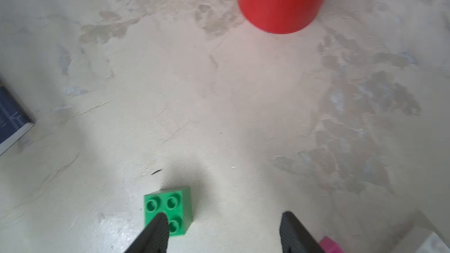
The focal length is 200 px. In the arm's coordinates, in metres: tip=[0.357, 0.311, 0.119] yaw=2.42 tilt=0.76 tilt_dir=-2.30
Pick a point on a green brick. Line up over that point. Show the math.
Green brick: at (170, 201)
Spot straight below the gripper: (223, 201)
Error right in the picture ≈ -0.045 m
Error up in the picture ≈ 0.003 m
Picture right, in the arm's axes = (cos(yaw), sin(yaw)) = (cos(2.42), sin(2.42)) = (-0.751, 0.661)
Picture up, in the arm's axes = (-sin(yaw), cos(yaw)) = (-0.661, -0.751)
Move = error right × picture right + error up × picture up = -0.045 × (-0.751, 0.661) + 0.003 × (-0.661, -0.751) = (0.032, -0.032) m
Goal = tip + move = (0.357, 0.311) + (0.032, -0.032) = (0.389, 0.279) m
Distance to move = √(0.032² + (-0.032)²) = 0.045 m
Lined up before the move (within 0.02 m)? 0.045 ≥ 0.02, so no
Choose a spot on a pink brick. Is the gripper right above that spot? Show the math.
Pink brick: at (331, 247)
Spot straight below the gripper: (223, 201)
Error right in the picture ≈ 0.095 m
Error up in the picture ≈ -0.032 m
Picture right, in the arm's axes = (cos(yaw), sin(yaw)) = (cos(2.42), sin(2.42)) = (-0.751, 0.661)
Picture up, in the arm's axes = (-sin(yaw), cos(yaw)) = (-0.661, -0.751)
Move = error right × picture right + error up × picture up = 0.095 × (-0.751, 0.661) + (-0.032) × (-0.661, -0.751) = (-0.050, 0.087) m
Goal = tip + move = (0.357, 0.311) + (-0.050, 0.087) = (0.307, 0.398) m
Distance to move = √((-0.050)² + 0.087²) = 0.100 m
Lined up (within 0.02 m)? 0.100 ≥ 0.02, so no
